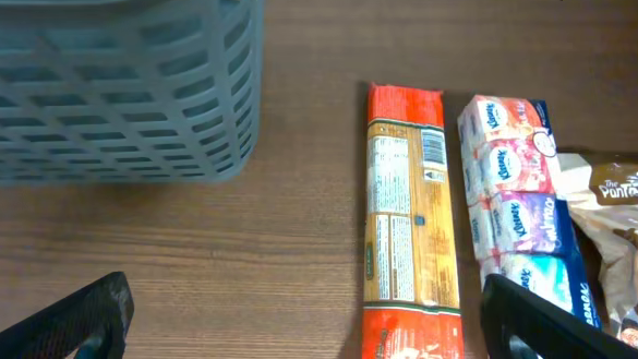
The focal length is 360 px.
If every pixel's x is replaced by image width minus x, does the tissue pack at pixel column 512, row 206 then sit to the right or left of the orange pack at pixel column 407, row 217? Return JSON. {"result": "left"}
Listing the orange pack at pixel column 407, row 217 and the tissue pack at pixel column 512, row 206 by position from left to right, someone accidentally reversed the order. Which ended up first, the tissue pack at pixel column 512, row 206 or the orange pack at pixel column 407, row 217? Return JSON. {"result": "the tissue pack"}
